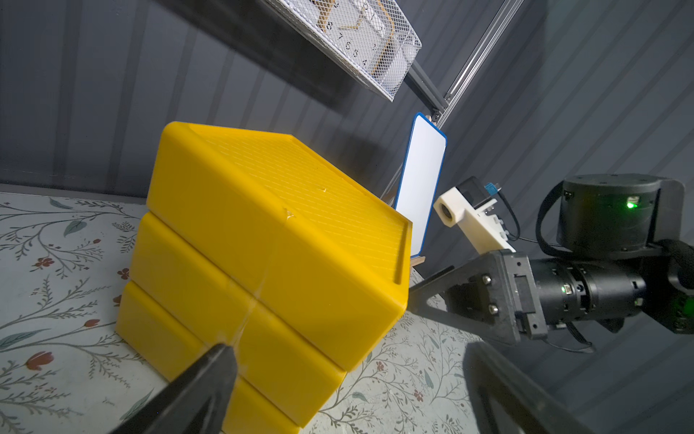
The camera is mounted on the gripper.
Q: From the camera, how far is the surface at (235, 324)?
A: The surface at (235, 324) sits about 7.6 inches away.
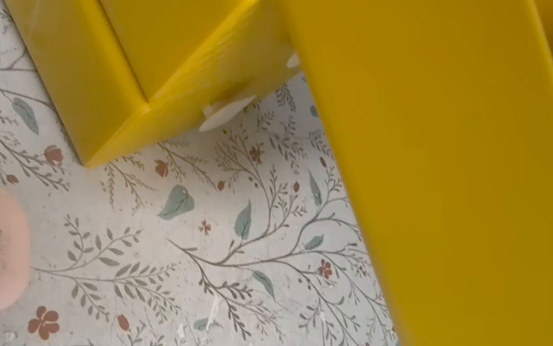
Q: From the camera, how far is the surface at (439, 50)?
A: The surface at (439, 50) sits about 5.5 inches away.
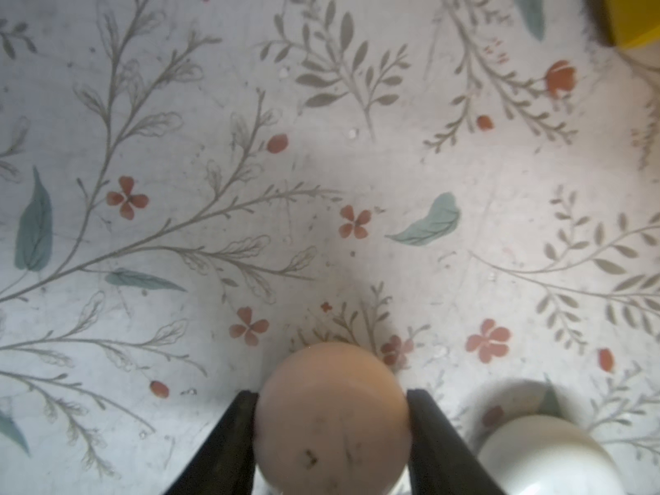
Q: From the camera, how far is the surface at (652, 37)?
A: The surface at (652, 37) sits about 3.3 inches away.
